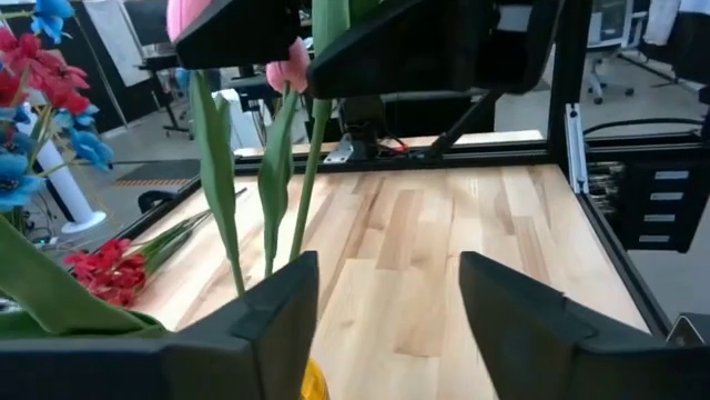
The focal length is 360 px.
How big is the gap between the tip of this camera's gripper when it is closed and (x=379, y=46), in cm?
7.5

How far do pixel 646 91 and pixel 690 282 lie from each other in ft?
9.170

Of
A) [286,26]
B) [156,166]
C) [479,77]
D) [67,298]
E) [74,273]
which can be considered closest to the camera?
[67,298]

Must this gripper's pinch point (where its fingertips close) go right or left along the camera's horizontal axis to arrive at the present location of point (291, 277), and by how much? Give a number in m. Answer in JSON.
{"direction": "left", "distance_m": 0.026}

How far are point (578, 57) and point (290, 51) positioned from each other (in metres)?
0.526

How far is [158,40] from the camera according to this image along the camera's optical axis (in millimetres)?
3729

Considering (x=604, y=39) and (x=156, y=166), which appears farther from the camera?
(x=156, y=166)

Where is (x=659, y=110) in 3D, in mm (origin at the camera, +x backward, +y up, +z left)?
(-2885, 754, -2448)

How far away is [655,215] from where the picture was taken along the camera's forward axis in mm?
625

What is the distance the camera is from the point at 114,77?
172.32 inches

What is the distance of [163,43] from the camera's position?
3.750 meters

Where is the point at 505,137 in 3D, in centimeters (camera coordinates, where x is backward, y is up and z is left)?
(-77.1, 14.3, -31.7)

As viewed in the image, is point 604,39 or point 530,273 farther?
point 604,39

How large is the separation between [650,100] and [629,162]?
337.5 cm

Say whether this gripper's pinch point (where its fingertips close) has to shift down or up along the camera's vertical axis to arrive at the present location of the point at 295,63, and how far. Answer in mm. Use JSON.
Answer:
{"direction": "up", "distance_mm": 98}

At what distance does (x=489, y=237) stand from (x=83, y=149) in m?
0.444

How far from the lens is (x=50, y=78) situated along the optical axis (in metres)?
0.258

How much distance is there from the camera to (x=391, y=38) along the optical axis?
0.409ft

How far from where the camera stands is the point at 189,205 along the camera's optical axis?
713 millimetres

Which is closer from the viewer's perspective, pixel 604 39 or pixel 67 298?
pixel 67 298

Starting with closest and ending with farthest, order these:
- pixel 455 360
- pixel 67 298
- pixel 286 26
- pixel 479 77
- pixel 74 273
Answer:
pixel 67 298
pixel 479 77
pixel 286 26
pixel 455 360
pixel 74 273

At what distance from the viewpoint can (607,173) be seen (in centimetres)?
63.0

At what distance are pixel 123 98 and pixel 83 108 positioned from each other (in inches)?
204.65

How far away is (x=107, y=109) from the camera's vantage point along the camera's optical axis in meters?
4.369

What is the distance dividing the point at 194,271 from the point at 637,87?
4397 mm

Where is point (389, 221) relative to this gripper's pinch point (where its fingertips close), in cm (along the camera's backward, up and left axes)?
(-44.8, -0.9, -3.9)

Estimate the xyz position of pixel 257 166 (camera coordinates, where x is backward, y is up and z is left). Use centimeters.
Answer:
(-80.3, 8.4, 22.4)
